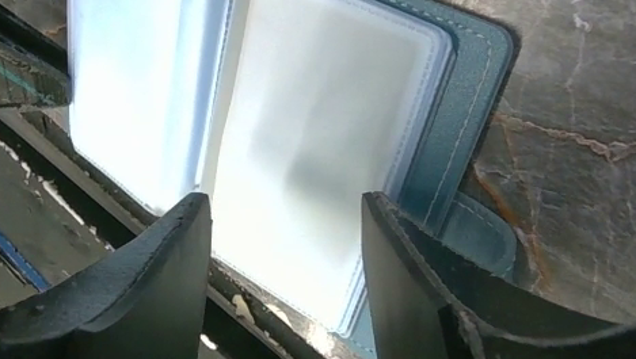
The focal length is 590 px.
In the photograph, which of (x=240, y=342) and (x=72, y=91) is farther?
(x=240, y=342)

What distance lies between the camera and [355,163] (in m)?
0.15

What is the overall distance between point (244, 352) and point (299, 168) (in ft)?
0.31

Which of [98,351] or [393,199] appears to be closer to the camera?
[98,351]

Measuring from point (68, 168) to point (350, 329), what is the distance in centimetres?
16.2

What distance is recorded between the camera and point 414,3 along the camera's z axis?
0.14 meters

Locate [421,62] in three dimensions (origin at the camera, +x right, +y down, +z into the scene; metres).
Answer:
(0.024, -0.028, 0.137)

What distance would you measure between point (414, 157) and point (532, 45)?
0.04m

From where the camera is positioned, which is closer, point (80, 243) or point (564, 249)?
point (564, 249)

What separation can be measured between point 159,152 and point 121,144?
0.76 inches

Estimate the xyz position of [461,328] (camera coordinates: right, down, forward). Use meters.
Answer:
(0.016, 0.017, 0.069)

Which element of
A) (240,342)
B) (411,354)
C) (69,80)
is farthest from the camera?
(240,342)

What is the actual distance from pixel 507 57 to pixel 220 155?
0.294ft

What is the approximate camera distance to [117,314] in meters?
0.07

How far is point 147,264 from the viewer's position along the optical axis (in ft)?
0.31

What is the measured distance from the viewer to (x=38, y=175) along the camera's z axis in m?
0.27

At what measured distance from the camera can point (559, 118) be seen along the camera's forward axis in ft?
0.42

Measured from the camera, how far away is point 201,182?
188 millimetres

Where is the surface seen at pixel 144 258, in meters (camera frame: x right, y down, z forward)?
(-0.029, 0.013, 0.099)

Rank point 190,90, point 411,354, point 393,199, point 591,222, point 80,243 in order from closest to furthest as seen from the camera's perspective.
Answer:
point 411,354 < point 591,222 < point 393,199 < point 190,90 < point 80,243

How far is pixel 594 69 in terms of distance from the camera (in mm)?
121

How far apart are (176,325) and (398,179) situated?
0.234 feet

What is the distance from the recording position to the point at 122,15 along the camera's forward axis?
18.0 centimetres
